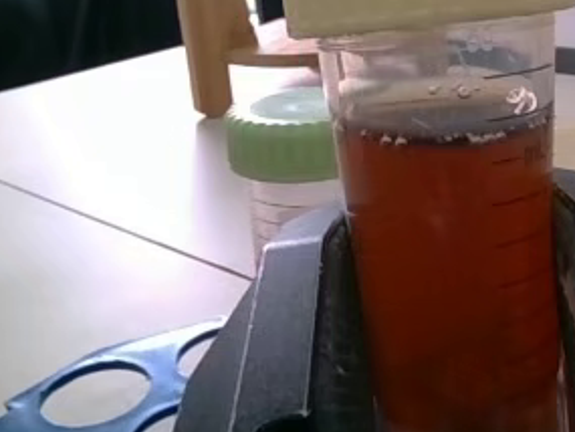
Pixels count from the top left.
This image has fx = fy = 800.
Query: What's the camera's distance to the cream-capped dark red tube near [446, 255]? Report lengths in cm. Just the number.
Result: 7.8
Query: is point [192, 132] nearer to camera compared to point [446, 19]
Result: no
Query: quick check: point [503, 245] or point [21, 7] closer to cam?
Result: point [503, 245]
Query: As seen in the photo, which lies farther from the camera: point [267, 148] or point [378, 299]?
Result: point [267, 148]
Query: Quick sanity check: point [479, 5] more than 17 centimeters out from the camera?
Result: no
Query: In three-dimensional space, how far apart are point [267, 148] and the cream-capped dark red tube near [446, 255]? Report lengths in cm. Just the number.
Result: 8.8
